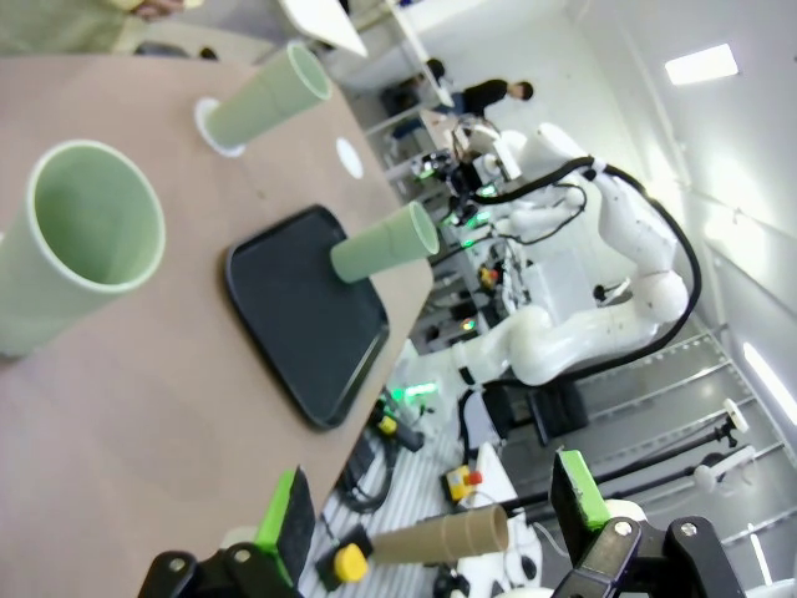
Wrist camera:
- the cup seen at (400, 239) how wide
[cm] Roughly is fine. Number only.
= 7
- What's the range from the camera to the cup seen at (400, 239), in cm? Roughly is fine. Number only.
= 68
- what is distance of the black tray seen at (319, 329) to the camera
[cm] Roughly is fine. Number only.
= 63
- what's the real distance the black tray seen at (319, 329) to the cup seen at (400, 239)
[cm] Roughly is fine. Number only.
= 18
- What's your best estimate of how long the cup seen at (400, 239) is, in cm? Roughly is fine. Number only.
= 17
